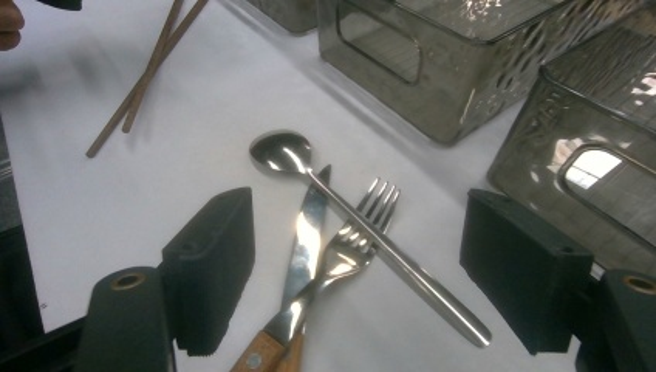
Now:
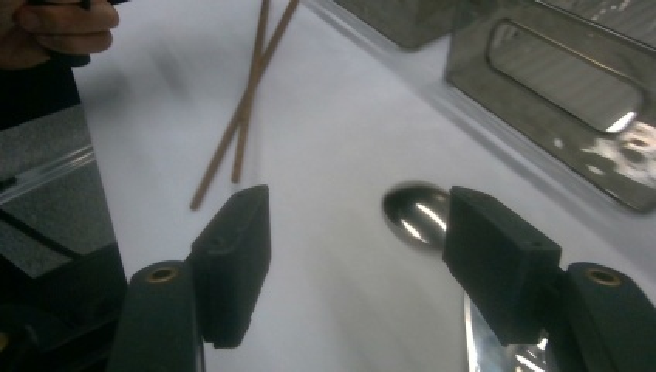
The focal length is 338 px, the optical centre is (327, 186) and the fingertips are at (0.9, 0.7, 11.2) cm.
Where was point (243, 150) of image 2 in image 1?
[137, 108]
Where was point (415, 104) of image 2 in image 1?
[293, 75]
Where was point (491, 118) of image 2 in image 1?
[351, 84]
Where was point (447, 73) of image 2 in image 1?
[321, 51]
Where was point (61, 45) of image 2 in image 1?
out of view
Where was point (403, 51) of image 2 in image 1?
[292, 36]
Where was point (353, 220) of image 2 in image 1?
[225, 159]
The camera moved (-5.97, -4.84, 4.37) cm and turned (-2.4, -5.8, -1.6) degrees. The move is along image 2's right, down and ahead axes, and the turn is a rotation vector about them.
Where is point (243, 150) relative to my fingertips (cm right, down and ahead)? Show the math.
In image 1: (137, 108)
Lens distortion: small
Corrected for the turn = (137, 108) rotated by (2.4, 5.8, 1.6) degrees = (180, 93)
Shift in x = 180 - 243 = -63 px
Pixels from centre = 180 - 327 = -147 px
Depth = (focal length * move right - pixels from centre * move ahead) / shift = (338 * (-5.97) - (-147) * 4.37) / (-63) = (-2017.86 - (-642.39)) / (-63) = -1375.47 / (-63) = 21.8 cm
Right of the camera = (x - centre x) * depth / focal length = (243 - 327) * 21.8 / 338 = -5.4 cm
Down from the camera = (y - centre y) * depth / focal length = (150 - 186) * 21.8 / 338 = -2.3 cm
From the fingertips = (right, down, depth) - fingertips = (-5.4, -2.3, 21.8) - (0.9, 0.7, 11.2) = (-6.3, -3.0, 10.6) cm
Is that point where the fingertips would close? no
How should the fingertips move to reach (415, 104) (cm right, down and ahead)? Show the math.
In image 1: (293, 75)
Lens distortion: small
Corrected for the turn = (293, 75) rotated by (2.4, 5.8, 1.6) degrees = (330, 59)
Shift in x = 330 - 415 = -85 px
Pixels from centre = 330 - 327 = 3 px
Depth = (focal length * move right - pixels from centre * move ahead) / shift = (338 * (-5.97) - 3 * 4.37) / (-85) = (-2017.86 - 13.11) / (-85) = -2030.97 / (-85) = 23.9 cm
Right of the camera = (x - centre x) * depth / focal length = (415 - 327) * 23.9 / 338 = 6.2 cm
Down from the camera = (y - centre y) * depth / focal length = (104 - 186) * 23.9 / 338 = -5.8 cm
From the fingertips = (right, down, depth) - fingertips = (6.2, -5.8, 23.9) - (0.9, 0.7, 11.2) = (5.3, -6.5, 12.7) cm
Is that point where the fingertips would close? no
